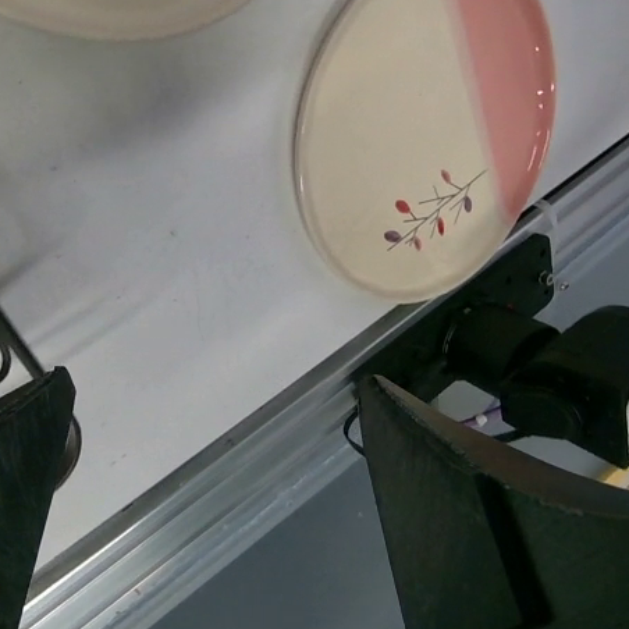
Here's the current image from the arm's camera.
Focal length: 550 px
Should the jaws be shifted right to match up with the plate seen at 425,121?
yes
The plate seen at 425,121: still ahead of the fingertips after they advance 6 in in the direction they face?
yes
